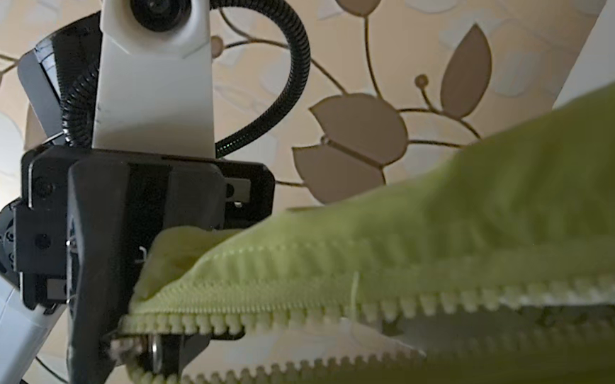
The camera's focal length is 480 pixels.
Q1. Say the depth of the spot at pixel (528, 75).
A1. Somewhere near 65.5 centimetres.

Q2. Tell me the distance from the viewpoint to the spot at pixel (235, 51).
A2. It's roughly 64.0 centimetres from the lens.

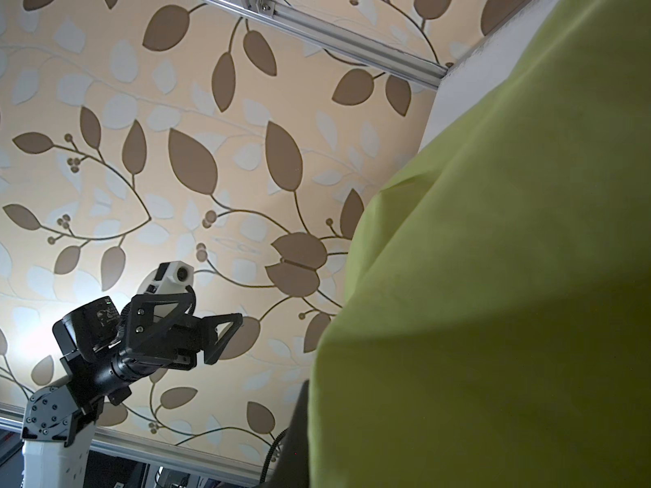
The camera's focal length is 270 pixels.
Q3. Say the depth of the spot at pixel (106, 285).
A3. Somewhere near 64.7 centimetres.

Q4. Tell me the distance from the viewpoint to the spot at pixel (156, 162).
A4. It's roughly 60.9 centimetres from the lens.

